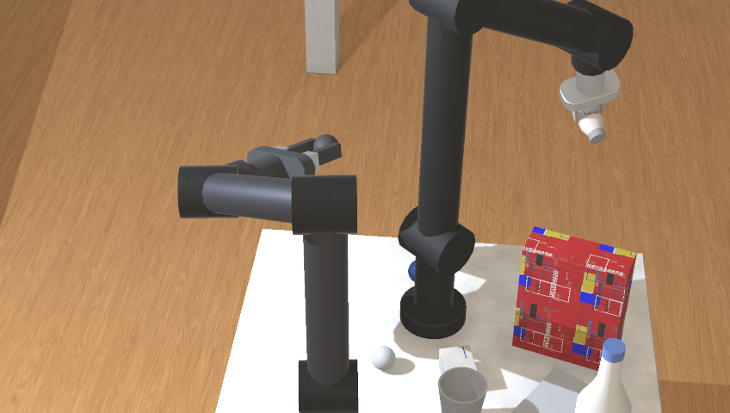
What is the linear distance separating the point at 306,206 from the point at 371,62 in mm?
2496

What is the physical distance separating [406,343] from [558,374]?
261 mm

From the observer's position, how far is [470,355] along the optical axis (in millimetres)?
2015

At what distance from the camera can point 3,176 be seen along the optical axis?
3581mm

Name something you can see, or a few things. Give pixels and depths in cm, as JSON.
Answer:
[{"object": "box", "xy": [571, 297], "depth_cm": 197.2}]

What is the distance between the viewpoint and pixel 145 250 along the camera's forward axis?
3326 mm

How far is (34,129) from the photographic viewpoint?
3.767m

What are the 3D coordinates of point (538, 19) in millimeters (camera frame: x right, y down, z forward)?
(256, -277, 1831)

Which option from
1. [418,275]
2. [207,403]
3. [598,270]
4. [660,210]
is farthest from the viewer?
[660,210]

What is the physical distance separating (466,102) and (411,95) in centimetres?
207.7

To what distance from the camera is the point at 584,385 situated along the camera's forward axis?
198.7 centimetres

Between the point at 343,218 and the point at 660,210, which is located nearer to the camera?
the point at 343,218

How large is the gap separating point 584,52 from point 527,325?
1.499ft

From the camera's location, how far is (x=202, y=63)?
13.336 ft

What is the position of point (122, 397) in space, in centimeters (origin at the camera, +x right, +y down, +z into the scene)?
(-57.0, 44.8, 291.3)

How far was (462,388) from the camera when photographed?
195.0 cm

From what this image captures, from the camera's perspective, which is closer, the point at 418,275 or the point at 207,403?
the point at 418,275

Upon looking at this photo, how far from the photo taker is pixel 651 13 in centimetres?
432.7
